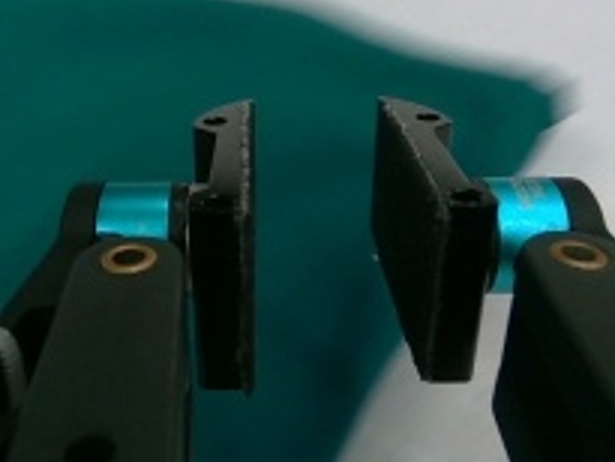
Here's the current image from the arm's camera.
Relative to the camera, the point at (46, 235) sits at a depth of 171 mm.
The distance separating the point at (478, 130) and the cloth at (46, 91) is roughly 129 mm.
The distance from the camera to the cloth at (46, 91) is 196 mm.
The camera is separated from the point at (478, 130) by 170 mm.
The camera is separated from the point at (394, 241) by 110 mm.
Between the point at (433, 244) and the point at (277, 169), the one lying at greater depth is the point at (277, 169).
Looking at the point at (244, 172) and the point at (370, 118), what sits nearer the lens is the point at (244, 172).
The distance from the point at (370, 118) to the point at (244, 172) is 87 mm.
